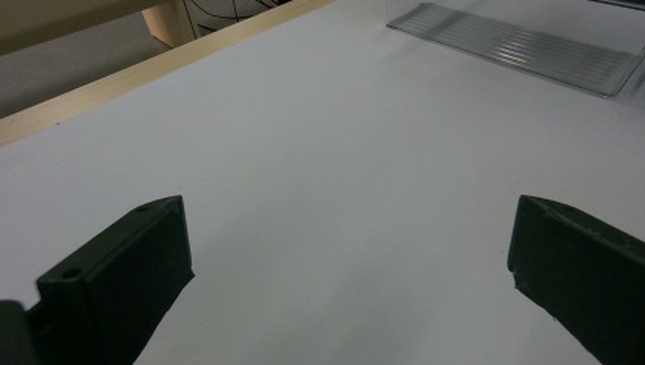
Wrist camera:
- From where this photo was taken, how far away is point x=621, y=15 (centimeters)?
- About 40.7 centimeters
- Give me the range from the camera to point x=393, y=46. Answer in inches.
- About 15.0 inches
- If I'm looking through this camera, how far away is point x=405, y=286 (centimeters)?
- About 19.1 centimeters
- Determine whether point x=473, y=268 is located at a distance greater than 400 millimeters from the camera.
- Nope
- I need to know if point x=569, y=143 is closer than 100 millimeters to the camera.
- Nope
